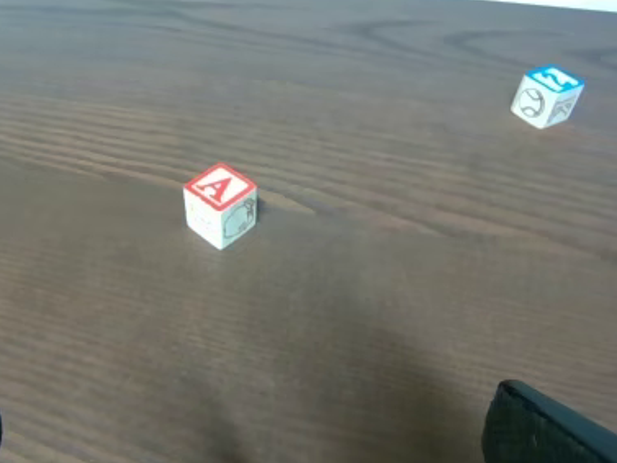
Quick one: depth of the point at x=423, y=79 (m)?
The point at x=423, y=79 appears at a camera distance of 0.438m.
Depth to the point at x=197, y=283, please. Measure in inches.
The point at x=197, y=283 is at a depth of 10.9in.
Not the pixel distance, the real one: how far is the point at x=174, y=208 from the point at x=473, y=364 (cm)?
The Euclidean distance from the point at x=174, y=208 to the point at x=473, y=364 measures 18.3cm.
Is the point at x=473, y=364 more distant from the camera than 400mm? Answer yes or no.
no
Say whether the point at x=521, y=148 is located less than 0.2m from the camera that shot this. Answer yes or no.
no
